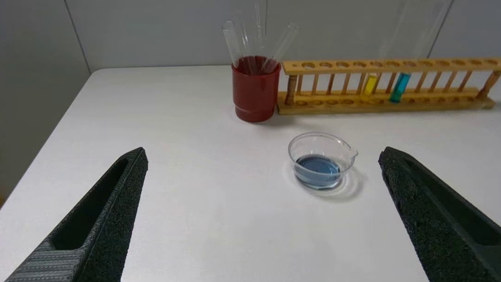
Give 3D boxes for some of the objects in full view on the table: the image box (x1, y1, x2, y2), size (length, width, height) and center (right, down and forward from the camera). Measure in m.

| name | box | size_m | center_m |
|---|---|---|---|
| clear glass dish | [288, 132, 358, 190] | [0.100, 0.097, 0.026] | [0.105, 0.023, 0.430] |

